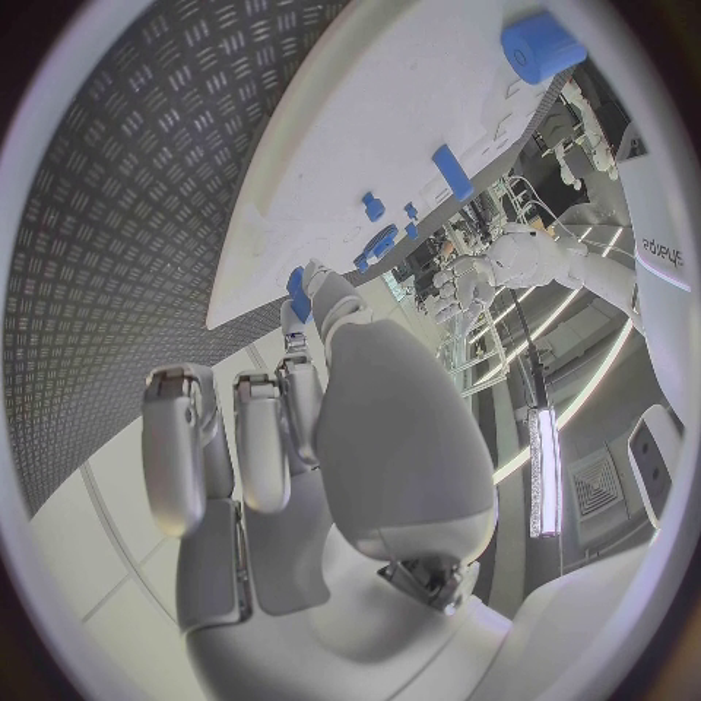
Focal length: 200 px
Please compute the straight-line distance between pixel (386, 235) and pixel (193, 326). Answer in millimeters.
about 245 millimeters
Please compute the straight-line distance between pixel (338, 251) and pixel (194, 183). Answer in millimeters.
about 179 millimeters
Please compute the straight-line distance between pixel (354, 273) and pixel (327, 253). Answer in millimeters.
about 217 millimeters
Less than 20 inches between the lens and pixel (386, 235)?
yes
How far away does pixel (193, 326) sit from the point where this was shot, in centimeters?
about 14 centimeters
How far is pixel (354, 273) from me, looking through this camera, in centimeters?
about 41 centimeters
